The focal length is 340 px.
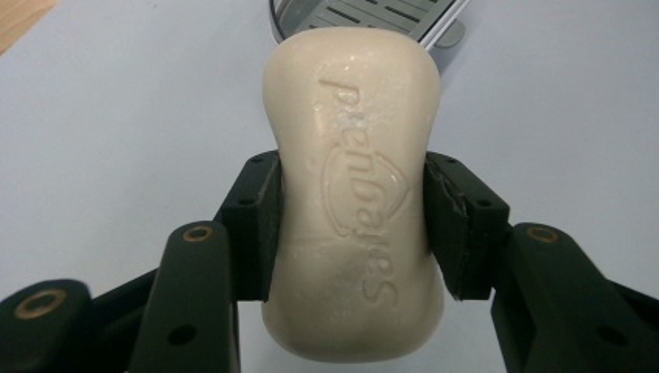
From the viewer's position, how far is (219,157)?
21.4 cm

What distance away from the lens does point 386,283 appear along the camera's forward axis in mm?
78

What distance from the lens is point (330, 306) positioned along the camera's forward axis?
7.8 centimetres

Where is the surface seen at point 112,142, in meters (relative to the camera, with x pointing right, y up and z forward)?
(-0.139, 0.028, 0.215)

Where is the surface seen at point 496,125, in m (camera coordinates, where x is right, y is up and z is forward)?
(0.110, 0.040, 0.218)

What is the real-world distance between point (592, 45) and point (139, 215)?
0.320m

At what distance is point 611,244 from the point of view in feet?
0.677

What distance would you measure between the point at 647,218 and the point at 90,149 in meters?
0.355

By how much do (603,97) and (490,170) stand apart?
95 mm

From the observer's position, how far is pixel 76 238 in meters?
0.203

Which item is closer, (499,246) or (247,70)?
(499,246)

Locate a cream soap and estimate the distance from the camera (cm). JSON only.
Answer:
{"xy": [353, 193], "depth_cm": 8.0}

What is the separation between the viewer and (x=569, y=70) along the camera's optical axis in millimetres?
225

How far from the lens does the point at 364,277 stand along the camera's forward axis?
3.08 inches

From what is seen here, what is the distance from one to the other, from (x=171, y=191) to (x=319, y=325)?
6.49 inches

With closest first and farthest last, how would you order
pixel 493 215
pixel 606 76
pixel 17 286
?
pixel 493 215
pixel 17 286
pixel 606 76

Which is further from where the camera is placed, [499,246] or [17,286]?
[17,286]

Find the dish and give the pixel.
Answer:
(373, 16)

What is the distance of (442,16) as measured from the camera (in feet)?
0.547
